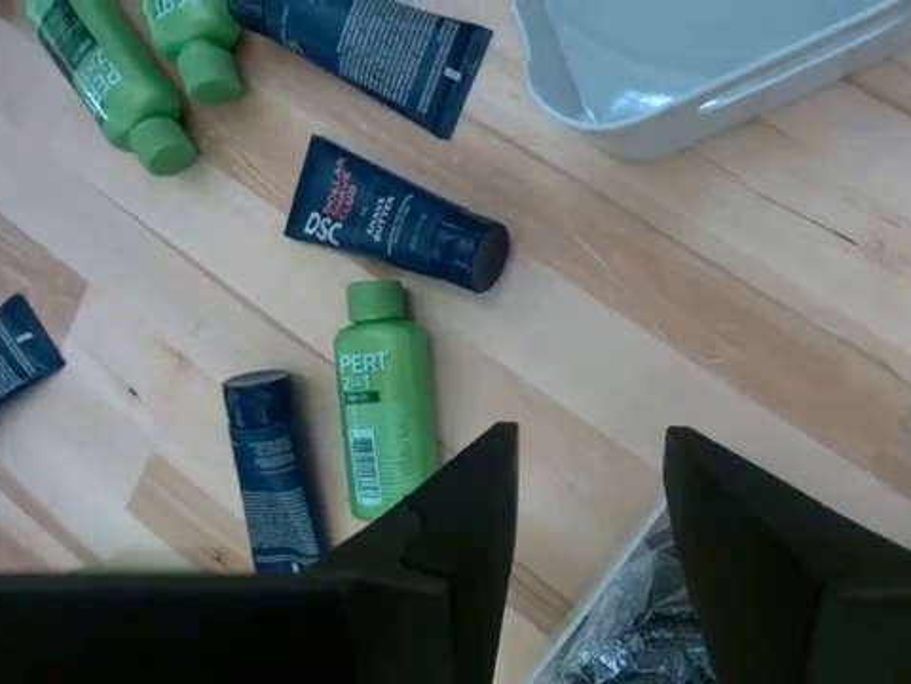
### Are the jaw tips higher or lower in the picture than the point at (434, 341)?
lower

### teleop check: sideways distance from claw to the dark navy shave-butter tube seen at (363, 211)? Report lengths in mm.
left 81 millimeters

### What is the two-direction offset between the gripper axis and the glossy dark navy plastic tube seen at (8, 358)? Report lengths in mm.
left 284 millimeters and down 60 millimeters

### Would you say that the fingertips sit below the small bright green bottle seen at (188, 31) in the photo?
yes

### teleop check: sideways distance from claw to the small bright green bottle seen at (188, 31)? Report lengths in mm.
left 157 millimeters

